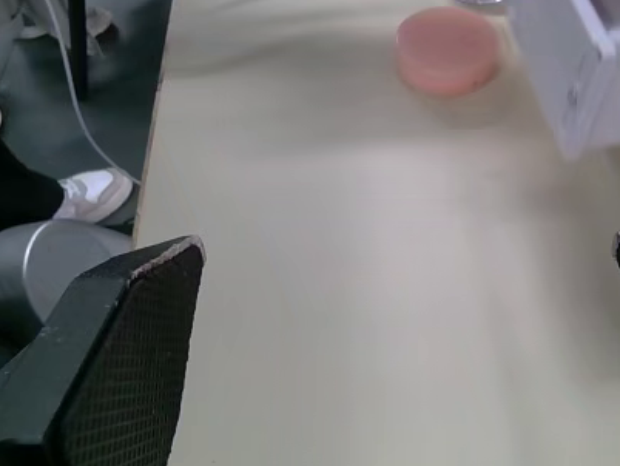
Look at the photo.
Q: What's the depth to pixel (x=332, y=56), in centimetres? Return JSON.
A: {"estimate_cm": 32.4}
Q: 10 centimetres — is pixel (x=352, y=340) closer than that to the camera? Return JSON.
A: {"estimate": false}
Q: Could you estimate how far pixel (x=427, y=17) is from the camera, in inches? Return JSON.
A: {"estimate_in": 12.4}
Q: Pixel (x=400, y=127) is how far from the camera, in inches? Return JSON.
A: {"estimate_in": 11.5}
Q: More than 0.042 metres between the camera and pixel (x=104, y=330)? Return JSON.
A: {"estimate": true}
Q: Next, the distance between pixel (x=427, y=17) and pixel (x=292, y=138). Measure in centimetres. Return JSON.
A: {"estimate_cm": 10.1}
